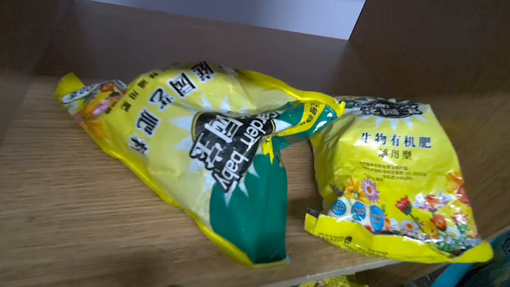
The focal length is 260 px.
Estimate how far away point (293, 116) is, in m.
0.15
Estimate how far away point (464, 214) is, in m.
0.15
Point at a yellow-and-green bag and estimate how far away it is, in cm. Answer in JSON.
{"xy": [214, 144], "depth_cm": 12.7}
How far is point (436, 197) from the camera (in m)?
0.16
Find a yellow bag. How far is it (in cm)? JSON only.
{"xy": [388, 177], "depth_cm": 15.5}
